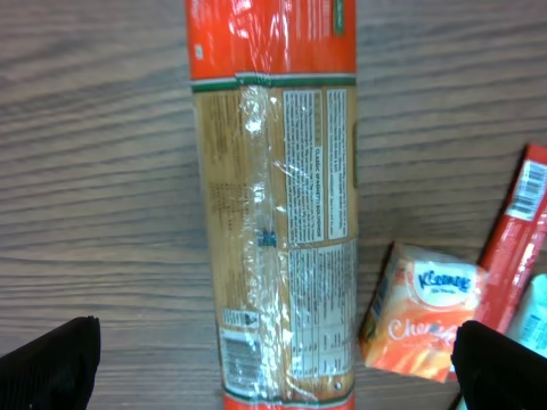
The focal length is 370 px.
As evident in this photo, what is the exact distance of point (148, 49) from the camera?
0.198 metres

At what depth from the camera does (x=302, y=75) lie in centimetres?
16.4

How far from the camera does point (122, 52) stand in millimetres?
199

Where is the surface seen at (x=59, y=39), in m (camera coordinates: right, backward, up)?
(-0.114, -0.197, 0.089)

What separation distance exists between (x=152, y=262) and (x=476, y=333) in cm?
19.0

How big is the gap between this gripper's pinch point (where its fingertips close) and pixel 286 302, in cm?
10.3

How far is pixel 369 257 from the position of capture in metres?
0.228

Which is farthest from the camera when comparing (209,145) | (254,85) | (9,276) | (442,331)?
(9,276)

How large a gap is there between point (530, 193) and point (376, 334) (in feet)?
0.390

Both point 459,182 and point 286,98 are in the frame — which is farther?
point 459,182

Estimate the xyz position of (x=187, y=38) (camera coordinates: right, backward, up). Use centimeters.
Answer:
(-4.1, -17.8, 8.1)

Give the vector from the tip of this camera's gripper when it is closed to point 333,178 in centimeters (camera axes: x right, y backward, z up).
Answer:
(2.8, -8.7, 4.8)

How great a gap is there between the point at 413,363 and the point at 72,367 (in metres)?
0.193

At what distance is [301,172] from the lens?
0.579 ft

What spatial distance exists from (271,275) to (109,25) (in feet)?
0.515

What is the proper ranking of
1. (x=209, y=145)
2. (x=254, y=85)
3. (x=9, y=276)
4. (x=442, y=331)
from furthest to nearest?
(x=9, y=276), (x=442, y=331), (x=209, y=145), (x=254, y=85)

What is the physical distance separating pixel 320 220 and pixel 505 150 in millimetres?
119

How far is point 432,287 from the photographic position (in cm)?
20.1

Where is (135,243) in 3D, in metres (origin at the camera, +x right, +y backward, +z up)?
(-0.084, -0.227, -0.023)

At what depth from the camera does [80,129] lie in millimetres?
209

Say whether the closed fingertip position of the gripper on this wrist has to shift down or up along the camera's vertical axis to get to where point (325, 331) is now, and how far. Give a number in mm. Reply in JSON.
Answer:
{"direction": "down", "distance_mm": 35}

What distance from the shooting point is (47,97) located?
205 mm

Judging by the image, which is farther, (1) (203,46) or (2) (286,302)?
(2) (286,302)

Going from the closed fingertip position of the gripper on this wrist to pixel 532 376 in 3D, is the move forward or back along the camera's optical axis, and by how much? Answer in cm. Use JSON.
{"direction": "back", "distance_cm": 2.9}

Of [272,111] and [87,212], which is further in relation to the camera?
[87,212]

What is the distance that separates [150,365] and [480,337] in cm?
22.4

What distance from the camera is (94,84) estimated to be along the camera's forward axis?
20.3 centimetres
